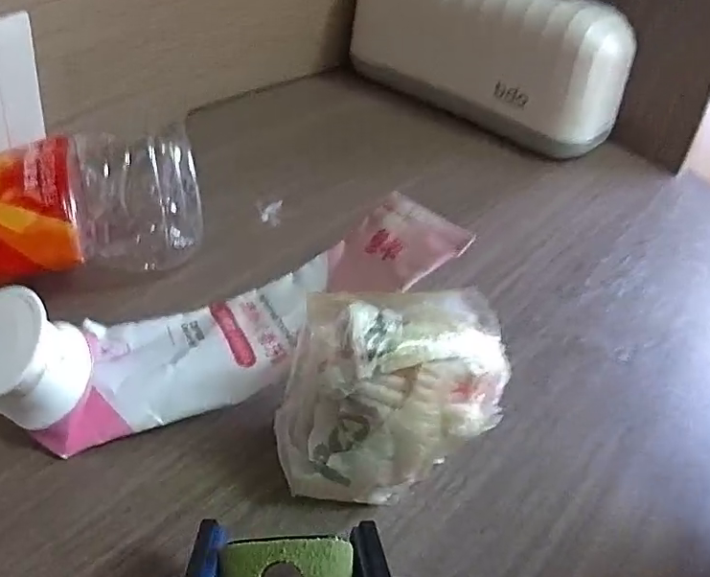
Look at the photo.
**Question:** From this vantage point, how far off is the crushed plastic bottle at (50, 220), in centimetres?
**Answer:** 17.2 cm

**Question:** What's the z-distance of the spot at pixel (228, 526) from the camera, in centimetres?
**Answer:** 13.8 cm

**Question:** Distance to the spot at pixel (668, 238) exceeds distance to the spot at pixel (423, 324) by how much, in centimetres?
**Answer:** 16.4 cm

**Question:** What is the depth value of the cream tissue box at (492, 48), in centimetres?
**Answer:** 32.0 cm

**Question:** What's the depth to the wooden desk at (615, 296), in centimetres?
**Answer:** 24.4 cm

